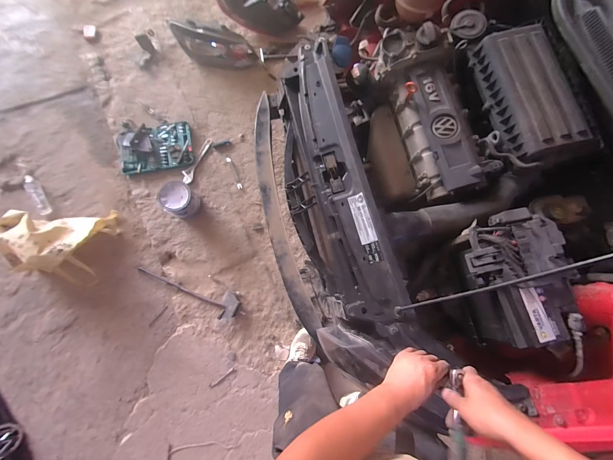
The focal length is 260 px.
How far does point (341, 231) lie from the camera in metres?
0.680

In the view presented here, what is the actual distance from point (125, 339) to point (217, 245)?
0.635m

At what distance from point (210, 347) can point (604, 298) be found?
1.435 meters

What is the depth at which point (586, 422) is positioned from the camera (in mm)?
521

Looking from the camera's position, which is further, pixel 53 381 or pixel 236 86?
pixel 236 86

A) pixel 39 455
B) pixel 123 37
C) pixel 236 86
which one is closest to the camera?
pixel 39 455

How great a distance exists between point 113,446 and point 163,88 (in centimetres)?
194.4

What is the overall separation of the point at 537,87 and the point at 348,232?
0.586 meters

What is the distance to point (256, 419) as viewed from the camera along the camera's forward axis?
1201mm

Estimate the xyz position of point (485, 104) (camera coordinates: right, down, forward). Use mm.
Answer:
(485, -341, 705)

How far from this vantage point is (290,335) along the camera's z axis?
1286 millimetres

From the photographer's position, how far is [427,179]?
734mm

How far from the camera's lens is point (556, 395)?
21.74 inches

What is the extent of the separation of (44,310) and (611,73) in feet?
7.442

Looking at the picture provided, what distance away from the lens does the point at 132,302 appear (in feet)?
4.414

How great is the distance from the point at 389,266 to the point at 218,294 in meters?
0.985

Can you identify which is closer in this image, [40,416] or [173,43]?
[40,416]

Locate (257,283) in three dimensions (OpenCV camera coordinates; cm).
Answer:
(-25.3, 27.4, 133.8)

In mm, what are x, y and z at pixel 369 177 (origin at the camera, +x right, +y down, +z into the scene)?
(211, -175, 873)

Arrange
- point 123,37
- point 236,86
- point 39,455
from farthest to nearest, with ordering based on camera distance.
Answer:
point 123,37, point 236,86, point 39,455

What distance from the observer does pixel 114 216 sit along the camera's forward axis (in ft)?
4.757

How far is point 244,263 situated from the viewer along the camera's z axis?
1.340 m

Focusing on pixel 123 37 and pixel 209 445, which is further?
pixel 123 37
